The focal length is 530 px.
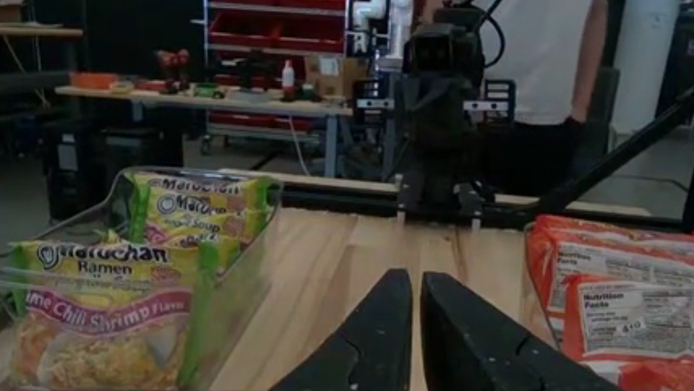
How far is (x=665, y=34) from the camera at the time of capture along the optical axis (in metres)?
4.358

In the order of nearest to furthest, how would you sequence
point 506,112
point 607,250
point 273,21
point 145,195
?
1. point 607,250
2. point 145,195
3. point 506,112
4. point 273,21

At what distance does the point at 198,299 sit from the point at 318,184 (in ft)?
1.681

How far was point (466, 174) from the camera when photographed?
30.79 inches

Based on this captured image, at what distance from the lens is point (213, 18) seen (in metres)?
4.321

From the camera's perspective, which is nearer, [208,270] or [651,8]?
[208,270]

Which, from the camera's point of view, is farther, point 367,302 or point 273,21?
point 273,21

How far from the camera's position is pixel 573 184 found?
0.717 m

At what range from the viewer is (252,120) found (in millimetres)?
3993

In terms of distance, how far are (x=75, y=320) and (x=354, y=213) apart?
1.547 feet

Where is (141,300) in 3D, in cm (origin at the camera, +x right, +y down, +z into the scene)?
(-13.8, 7.2, 36.0)

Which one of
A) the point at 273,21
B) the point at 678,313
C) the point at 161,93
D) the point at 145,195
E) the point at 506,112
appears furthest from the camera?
the point at 273,21

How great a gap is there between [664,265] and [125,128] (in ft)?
10.531

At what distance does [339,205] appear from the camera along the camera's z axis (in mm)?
800

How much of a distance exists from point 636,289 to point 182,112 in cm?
343.2

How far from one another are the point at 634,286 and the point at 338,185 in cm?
56.2

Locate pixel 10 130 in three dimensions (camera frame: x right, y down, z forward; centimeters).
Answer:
(-247.6, -47.6, 398.7)

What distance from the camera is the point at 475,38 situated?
0.619 meters

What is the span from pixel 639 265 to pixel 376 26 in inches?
101.68

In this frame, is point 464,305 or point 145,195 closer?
point 464,305

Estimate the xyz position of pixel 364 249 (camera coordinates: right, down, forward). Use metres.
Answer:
(0.022, 0.067, 0.653)

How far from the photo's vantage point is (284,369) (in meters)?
0.410

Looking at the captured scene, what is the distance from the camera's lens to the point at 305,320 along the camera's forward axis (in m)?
0.482
